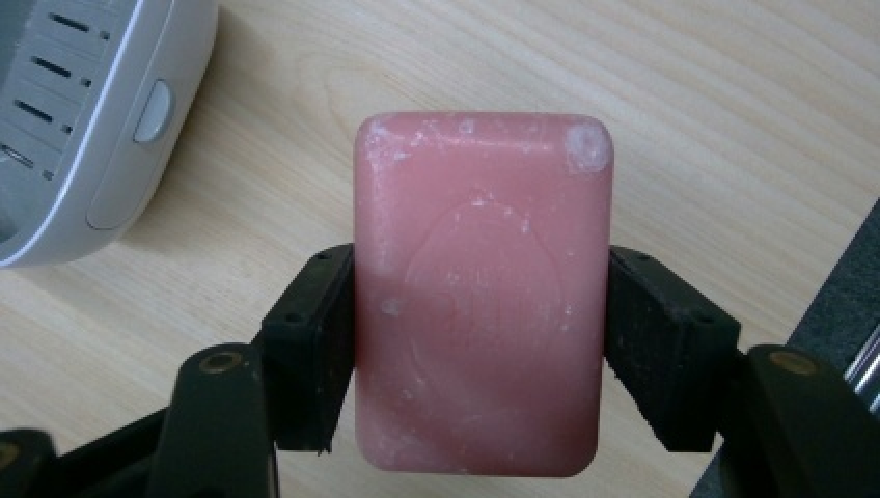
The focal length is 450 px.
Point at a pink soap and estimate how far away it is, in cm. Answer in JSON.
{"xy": [478, 297], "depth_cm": 8.7}
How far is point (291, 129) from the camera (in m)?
0.181
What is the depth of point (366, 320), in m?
0.089
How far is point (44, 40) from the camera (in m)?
0.155
